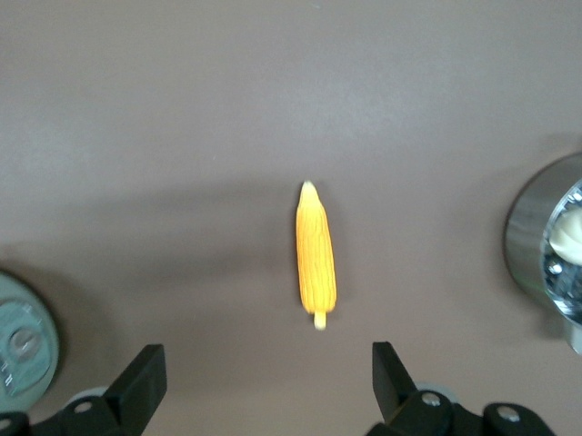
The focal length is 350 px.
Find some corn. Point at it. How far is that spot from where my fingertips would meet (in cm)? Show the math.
Where the fingertips would meet: pixel (270, 347), depth ≈ 16.4 cm
Corn: pixel (314, 241), depth ≈ 47.0 cm
Ahead = object depth - fingertip depth = 47.0 - 16.4 = 30.6 cm
Right of the fingertips ≈ 3.9 cm
Down from the fingertips ≈ -3.1 cm
Straight-line distance = √(ahead² + right² + down²) = √(30.6² + 3.9² + (-3.1)²) = 31.0 cm
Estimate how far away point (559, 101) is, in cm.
46.4
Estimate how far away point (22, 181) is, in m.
0.487
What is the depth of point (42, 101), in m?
0.466
